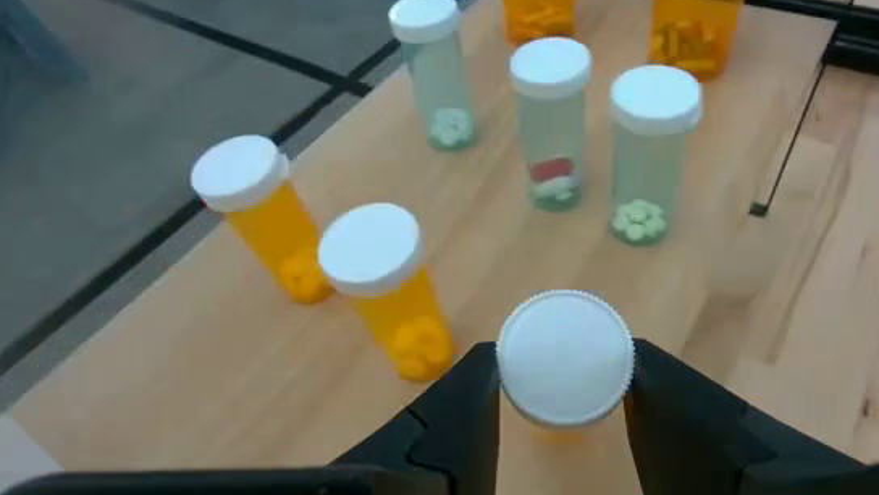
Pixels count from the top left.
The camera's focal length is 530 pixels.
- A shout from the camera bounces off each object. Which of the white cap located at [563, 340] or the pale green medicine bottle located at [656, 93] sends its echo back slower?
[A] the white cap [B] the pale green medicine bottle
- [B]
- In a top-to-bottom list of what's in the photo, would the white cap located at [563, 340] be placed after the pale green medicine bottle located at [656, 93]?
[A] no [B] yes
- [B]
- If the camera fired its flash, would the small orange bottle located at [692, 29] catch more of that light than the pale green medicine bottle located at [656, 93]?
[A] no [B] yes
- [A]
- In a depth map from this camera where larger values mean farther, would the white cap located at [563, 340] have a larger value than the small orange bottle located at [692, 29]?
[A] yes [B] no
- [B]
